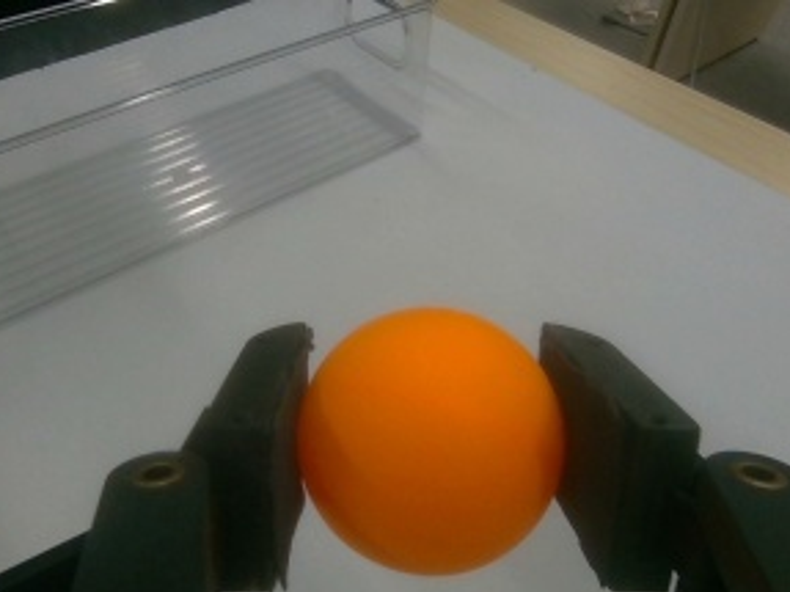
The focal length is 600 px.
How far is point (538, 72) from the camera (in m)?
0.38
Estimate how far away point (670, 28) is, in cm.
150.5
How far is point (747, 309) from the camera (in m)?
0.26
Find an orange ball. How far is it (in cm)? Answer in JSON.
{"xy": [430, 419], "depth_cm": 7.6}
